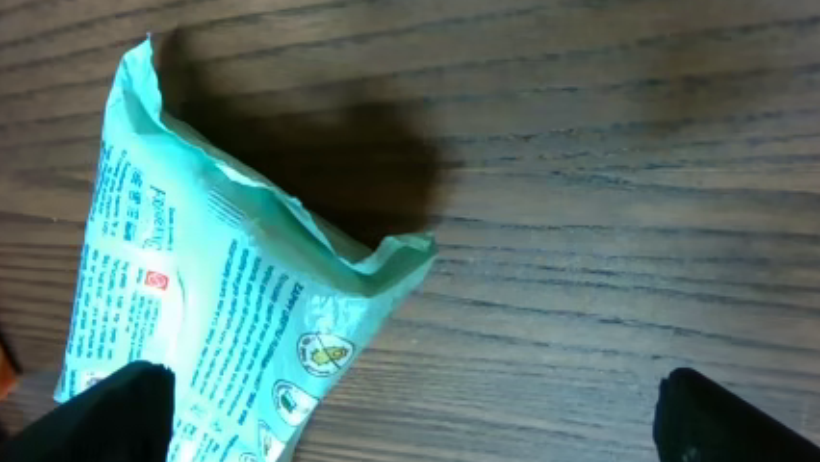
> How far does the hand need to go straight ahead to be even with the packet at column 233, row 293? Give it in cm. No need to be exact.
Around 4cm
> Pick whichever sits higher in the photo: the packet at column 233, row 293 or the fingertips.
The packet at column 233, row 293
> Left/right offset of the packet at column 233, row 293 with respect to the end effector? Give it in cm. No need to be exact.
Left 4cm
